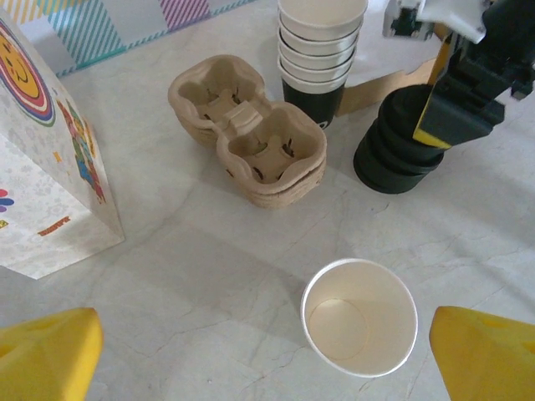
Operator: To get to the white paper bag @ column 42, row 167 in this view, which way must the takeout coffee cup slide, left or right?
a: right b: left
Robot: b
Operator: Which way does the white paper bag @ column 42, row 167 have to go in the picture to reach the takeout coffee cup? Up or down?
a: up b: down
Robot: b
